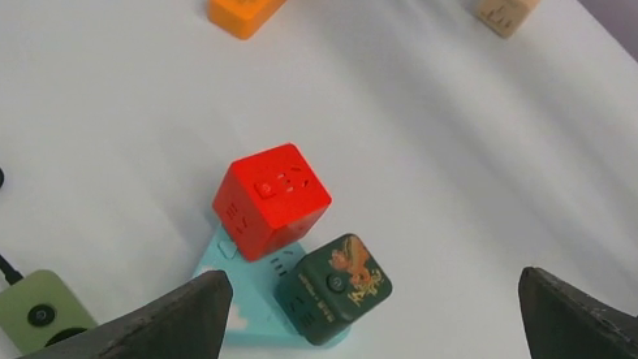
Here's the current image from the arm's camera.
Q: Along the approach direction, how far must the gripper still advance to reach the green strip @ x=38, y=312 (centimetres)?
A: 9.4 centimetres
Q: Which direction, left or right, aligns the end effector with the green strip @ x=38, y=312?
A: left
